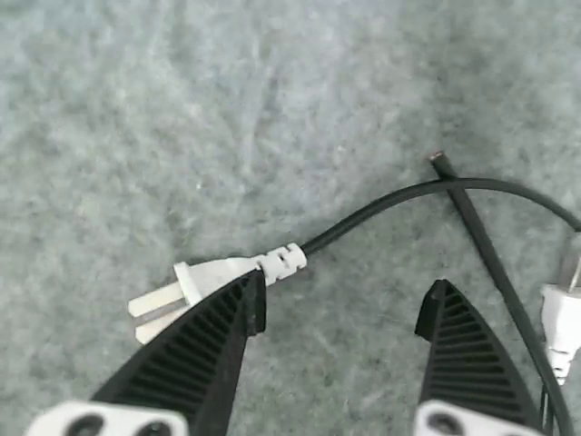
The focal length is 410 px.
Tell me how far into the scene the spot at pixel (307, 158) sits, measured from the camera. Reply in plain English.
The camera is 13.0 cm from the spot at pixel (307, 158).
Determine the distance from the spot at pixel (125, 335) to the white two-prong plug near (219, 275). Reply in plain English.
Around 3.4 cm.
The spot at pixel (507, 376) is it farther from camera than the spot at pixel (431, 37)? Return a boolean.
False
Measure the spot at pixel (414, 252) to the spot at pixel (284, 44), straight line. Reply in plain English.
Looks like 8.0 cm.
Please compute the straight-line distance between the spot at pixel (440, 163) and the spot at pixel (307, 158). Reply in plain English.
About 4.6 cm apart.
Estimate the distance from the camera to the white two-prong plug near (219, 275). Reply in plain English.
Approximately 12.9 cm.
Estimate how far the spot at pixel (507, 376) lies from the spot at pixel (431, 37) in the physical scene. Reply in plain English.
10.3 cm
